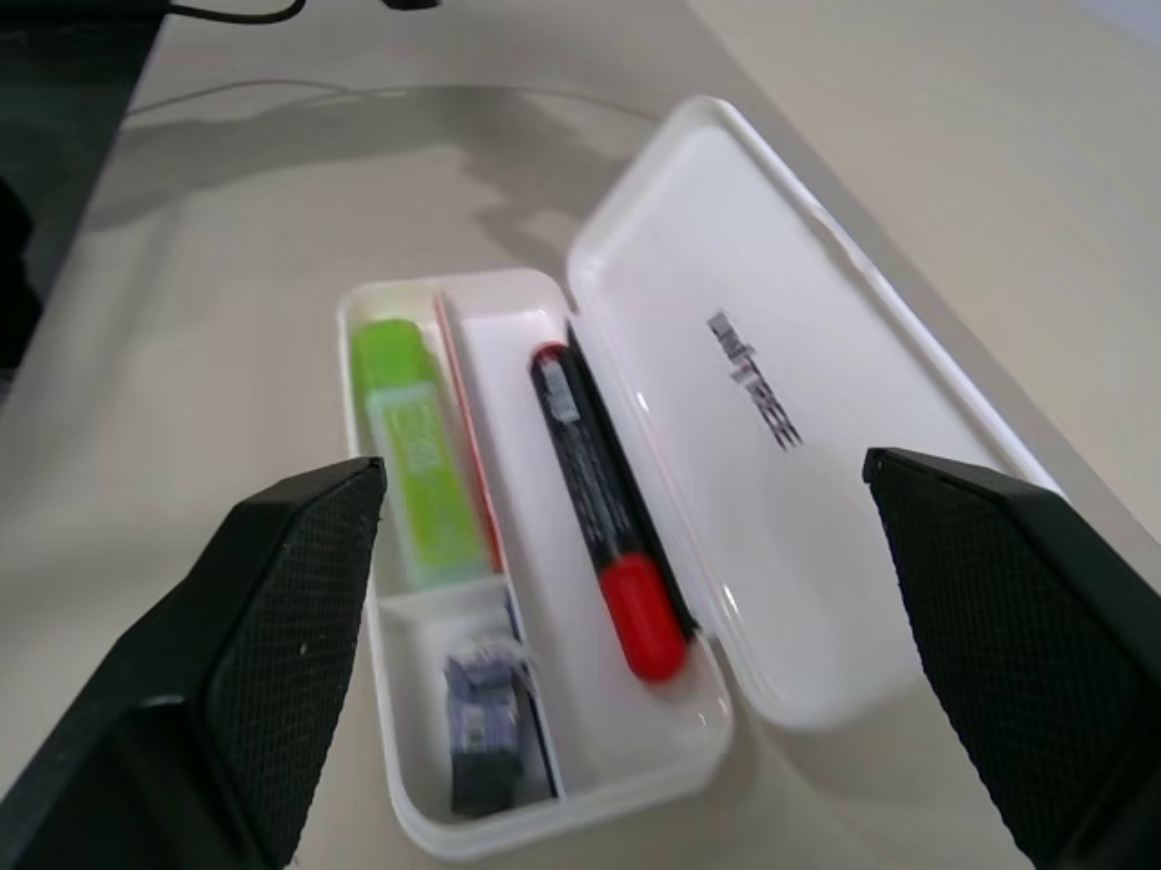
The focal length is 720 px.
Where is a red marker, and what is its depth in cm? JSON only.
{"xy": [643, 615], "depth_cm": 19.4}
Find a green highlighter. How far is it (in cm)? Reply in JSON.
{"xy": [396, 376], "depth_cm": 24.6}
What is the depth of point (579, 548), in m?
0.221
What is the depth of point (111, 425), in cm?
24.6
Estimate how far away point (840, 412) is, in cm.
18.7
